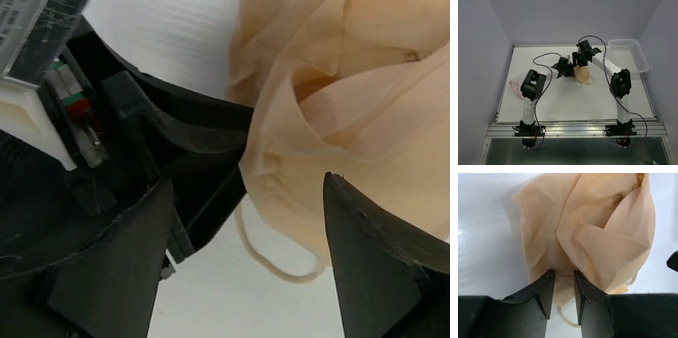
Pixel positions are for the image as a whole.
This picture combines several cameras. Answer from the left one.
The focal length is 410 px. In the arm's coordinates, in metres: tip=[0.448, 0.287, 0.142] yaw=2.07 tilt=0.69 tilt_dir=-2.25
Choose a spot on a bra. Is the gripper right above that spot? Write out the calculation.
Bra: pixel (393, 87)
Where the gripper would land: (304, 122)
Offset right in the picture ≈ 0.050 m
Offset up in the picture ≈ 0.031 m
Picture right, in the arm's axes = (cos(yaw), sin(yaw)) = (cos(2.07), sin(2.07)) = (-0.479, 0.878)
Picture up, in the arm's axes = (-sin(yaw), cos(yaw)) = (-0.878, -0.479)
Move = offset right · picture right + offset up · picture up = 0.050 · (-0.479, 0.878) + 0.031 · (-0.878, -0.479) = (-0.051, 0.029) m
Goal = tip + move = (0.448, 0.287) + (-0.051, 0.029) = (0.397, 0.316) m
Distance to move = √((-0.051)² + 0.029²) = 0.059 m
Lined up (within 0.02 m)? 0.059 ≥ 0.02, so no
